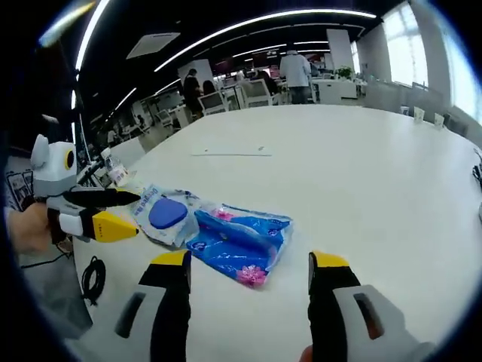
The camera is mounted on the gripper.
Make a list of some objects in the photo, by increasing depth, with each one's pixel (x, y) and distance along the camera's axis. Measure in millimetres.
blue plastic packet: [244, 246], 196 mm
white wet wipes pack: [177, 234], 238 mm
clear plastic bottle: [117, 172], 329 mm
green potted plant: [343, 72], 2161 mm
white office chair: [329, 93], 2191 mm
white office chair: [256, 93], 2357 mm
white office chair: [212, 103], 2598 mm
white office chair: [163, 117], 4159 mm

